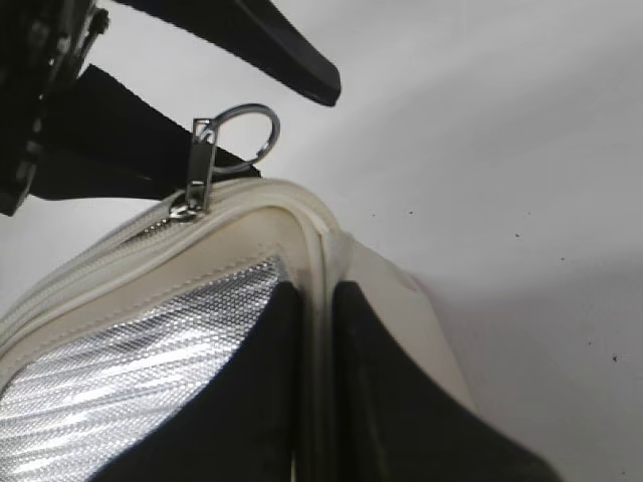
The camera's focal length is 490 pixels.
Given the point at (471, 424) and the point at (623, 48), return the one closer to the camera. Format: JSON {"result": "point at (471, 424)"}
At what distance from the camera does the point at (289, 320) appear? In centimetres, please. Format: JSON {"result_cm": 9.7}
Depth estimate for the point at (558, 319), please. In centimetres, please. Format: JSON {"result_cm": 20.6}
What's the z-distance of the point at (508, 68) from the camera? In centimetres, please. Format: JSON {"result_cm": 24.3}
